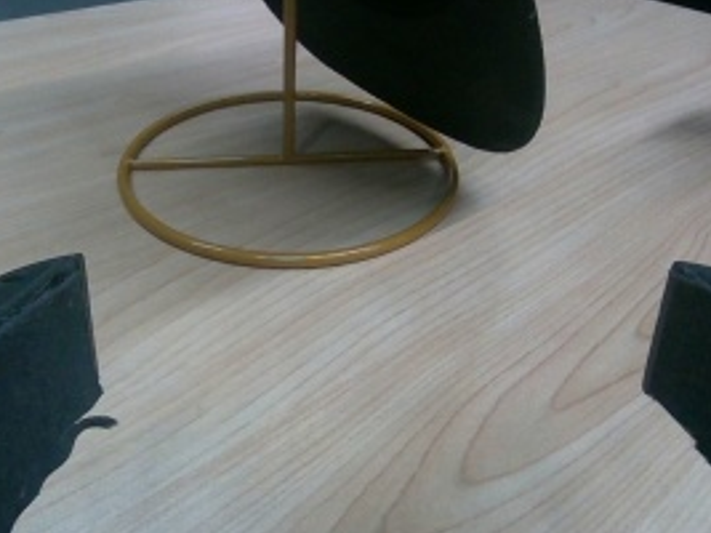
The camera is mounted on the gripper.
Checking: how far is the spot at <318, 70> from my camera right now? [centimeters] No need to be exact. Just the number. 38
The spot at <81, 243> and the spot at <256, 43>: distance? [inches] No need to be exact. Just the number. 10
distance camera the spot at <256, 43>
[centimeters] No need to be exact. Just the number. 41
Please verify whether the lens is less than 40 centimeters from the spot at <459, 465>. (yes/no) Yes.
